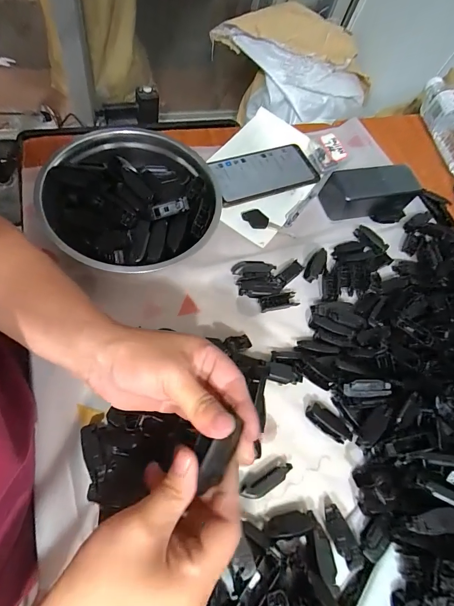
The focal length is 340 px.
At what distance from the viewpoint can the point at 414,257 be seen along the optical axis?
48.6 cm

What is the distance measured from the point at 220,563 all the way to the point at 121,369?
0.398ft

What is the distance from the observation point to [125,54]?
3.349ft

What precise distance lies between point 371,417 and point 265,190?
1.030 feet

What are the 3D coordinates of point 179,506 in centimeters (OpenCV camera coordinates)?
(-2.9, 12.1, 21.1)

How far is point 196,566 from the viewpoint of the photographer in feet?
0.614

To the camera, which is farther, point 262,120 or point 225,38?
point 225,38

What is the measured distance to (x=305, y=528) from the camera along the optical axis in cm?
32.2

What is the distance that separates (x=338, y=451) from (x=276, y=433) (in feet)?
0.218

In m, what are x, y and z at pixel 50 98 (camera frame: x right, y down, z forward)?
(-0.656, -0.759, 1.186)

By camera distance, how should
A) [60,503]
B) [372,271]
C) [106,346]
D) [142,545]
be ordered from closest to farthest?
[142,545], [106,346], [60,503], [372,271]

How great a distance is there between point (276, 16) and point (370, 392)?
102.4 cm

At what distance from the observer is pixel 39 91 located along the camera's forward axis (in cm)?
119.0

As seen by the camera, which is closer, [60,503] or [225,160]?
[60,503]

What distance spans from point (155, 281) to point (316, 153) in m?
0.321

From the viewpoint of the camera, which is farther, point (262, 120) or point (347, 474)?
point (262, 120)

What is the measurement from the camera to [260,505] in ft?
1.110

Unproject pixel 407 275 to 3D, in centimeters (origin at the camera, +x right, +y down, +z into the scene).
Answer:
(23.8, -3.8, 47.0)

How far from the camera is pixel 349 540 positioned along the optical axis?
325 millimetres

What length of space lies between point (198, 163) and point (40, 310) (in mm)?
272

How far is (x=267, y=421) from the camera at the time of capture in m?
0.368

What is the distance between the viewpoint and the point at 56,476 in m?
0.310

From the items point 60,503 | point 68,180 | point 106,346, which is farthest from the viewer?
point 68,180
